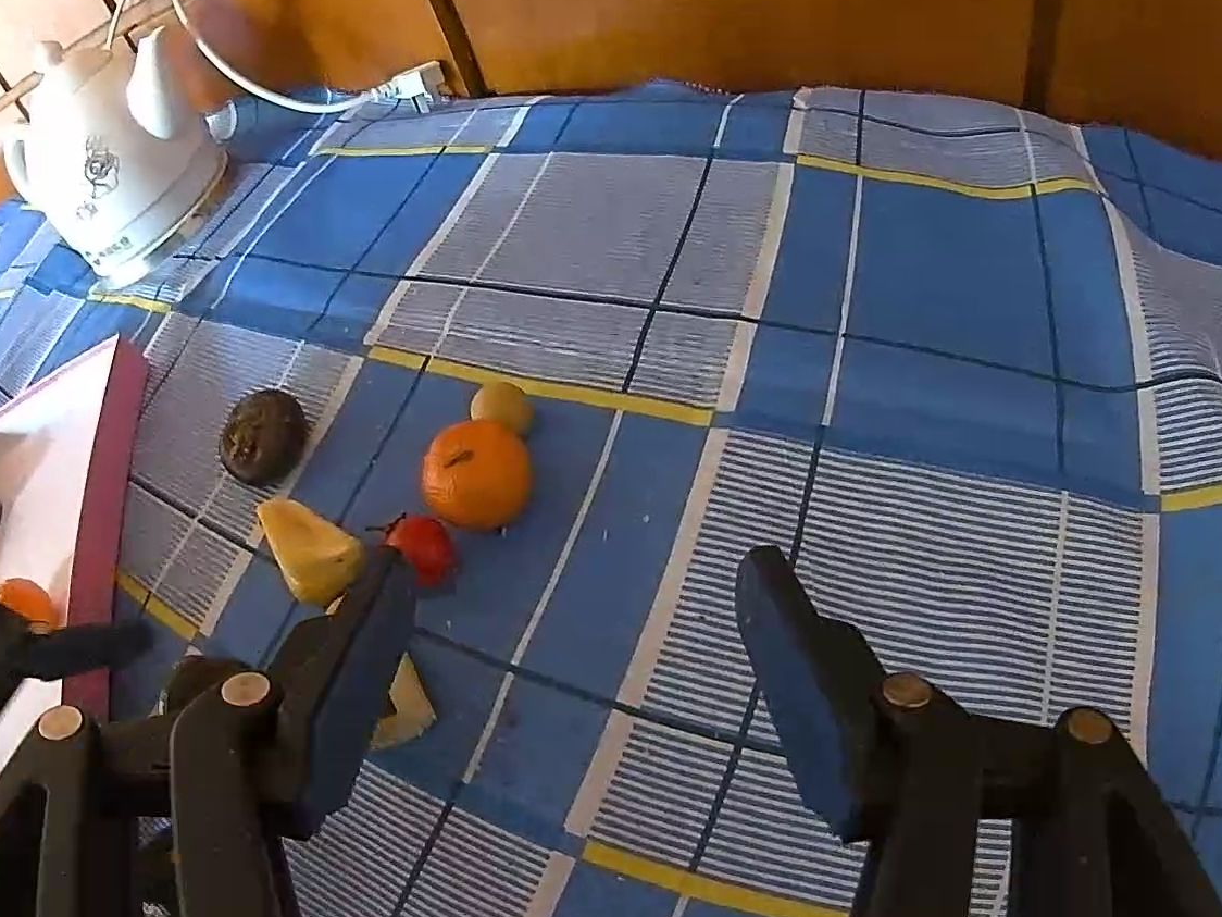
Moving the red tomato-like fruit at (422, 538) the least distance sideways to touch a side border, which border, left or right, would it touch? left
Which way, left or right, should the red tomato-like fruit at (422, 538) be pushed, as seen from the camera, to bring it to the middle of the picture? right
